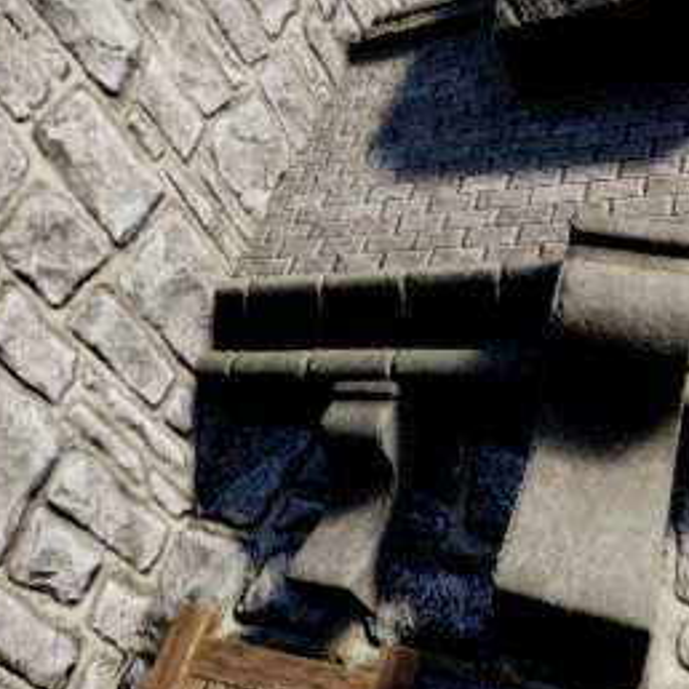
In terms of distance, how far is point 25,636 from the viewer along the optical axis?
3.47m

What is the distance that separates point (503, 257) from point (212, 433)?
1.72 metres

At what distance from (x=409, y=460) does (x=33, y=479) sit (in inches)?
60.4

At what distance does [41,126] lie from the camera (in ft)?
11.5

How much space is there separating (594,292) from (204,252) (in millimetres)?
2080

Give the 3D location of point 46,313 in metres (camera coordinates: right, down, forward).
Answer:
(-1.23, -0.14, 3.53)

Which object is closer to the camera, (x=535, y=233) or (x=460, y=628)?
(x=460, y=628)

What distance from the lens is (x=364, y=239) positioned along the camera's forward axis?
4.17 m

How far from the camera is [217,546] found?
158 inches

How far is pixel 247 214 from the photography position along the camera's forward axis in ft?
15.0

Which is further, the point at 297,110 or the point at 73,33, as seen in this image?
the point at 297,110

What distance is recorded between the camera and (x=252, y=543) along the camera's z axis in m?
3.93

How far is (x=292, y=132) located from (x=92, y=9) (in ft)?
4.83

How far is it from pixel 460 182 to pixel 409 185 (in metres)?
0.29

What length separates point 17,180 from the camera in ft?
11.2

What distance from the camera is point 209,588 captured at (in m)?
3.89

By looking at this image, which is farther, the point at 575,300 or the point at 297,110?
the point at 297,110

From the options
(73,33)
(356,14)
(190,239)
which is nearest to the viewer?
(73,33)

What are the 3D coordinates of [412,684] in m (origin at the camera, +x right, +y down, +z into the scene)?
(0.24, 1.17, 3.10)

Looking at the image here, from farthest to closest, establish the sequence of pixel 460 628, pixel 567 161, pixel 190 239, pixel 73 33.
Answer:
1. pixel 190 239
2. pixel 567 161
3. pixel 73 33
4. pixel 460 628

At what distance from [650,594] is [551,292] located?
120 centimetres

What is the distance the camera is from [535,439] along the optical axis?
3.10 metres

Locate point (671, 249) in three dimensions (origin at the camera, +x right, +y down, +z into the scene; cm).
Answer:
(117, -35, 302)
